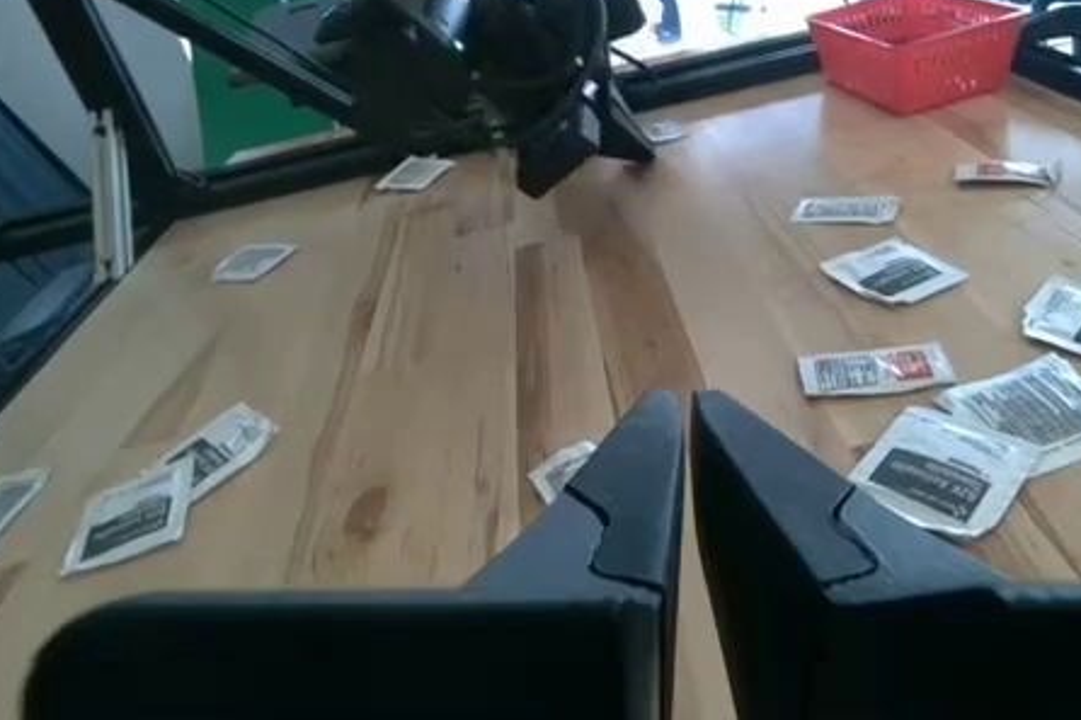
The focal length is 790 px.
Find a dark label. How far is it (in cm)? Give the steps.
Pixel: (919, 476)
Opposite edges: (882, 459), (977, 502)
Size in the image = sqrt((977 - 882)^2 + (502 - 459)^2) = 104 px
True size ≈ 3.5 cm
Distance from the camera = focal length * true size / size in the image = 790 * 3.5 / 104 = 26.6 cm
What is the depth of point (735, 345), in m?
0.378
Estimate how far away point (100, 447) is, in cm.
40.7
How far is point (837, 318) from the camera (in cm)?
38.1
